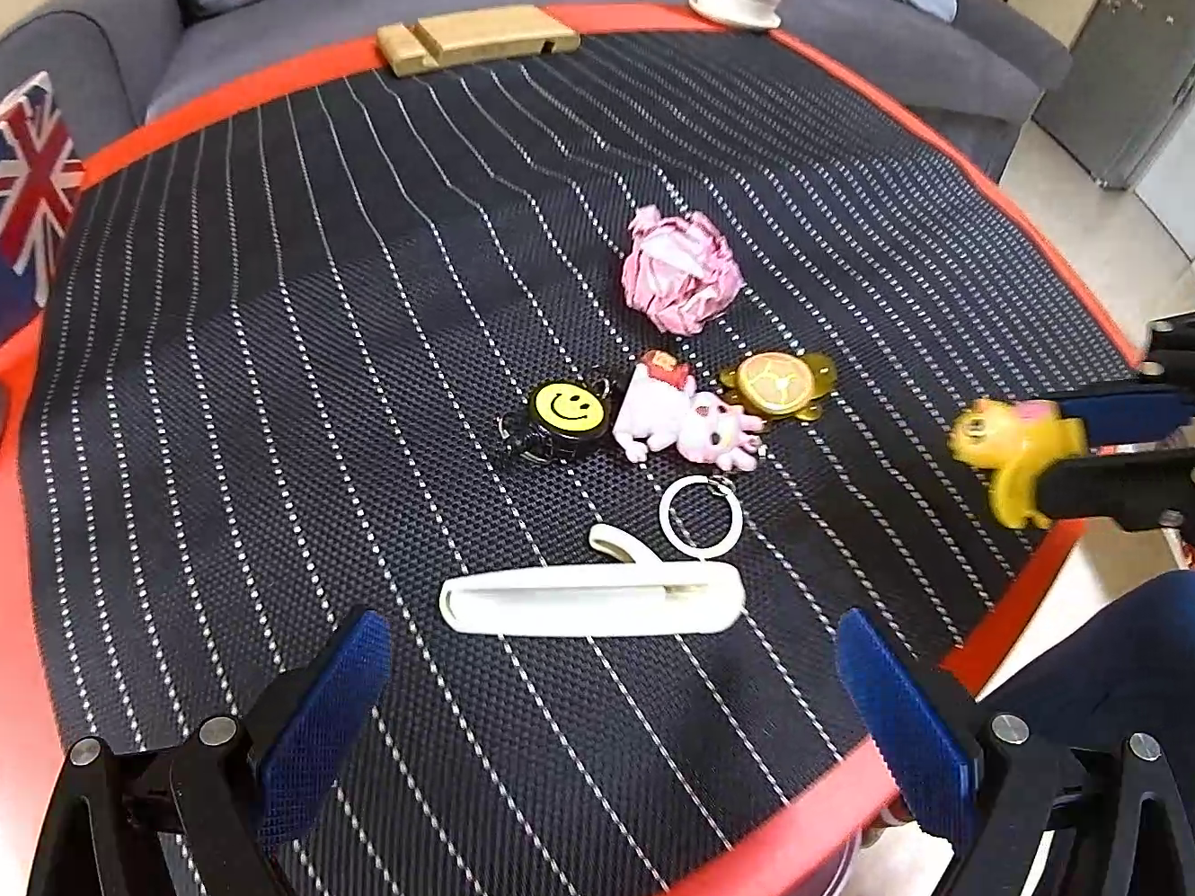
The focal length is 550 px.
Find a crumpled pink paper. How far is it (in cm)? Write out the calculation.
Location: (679, 279)
Opposite edges: (623, 263), (743, 283)
Span in pixels = √((743 - 623)² + (283 - 263)²) = 122 px
Actual span ≈ 4.1 cm
Distance from the camera = focal length · actual span / span in pixels = 550 · 4.1 / 122 = 18.5 cm
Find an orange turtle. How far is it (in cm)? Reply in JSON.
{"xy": [777, 382], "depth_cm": 17.5}
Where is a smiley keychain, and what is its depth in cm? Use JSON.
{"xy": [568, 406], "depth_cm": 15.7}
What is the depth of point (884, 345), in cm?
20.8
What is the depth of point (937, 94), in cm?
85.0
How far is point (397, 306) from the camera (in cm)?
17.6
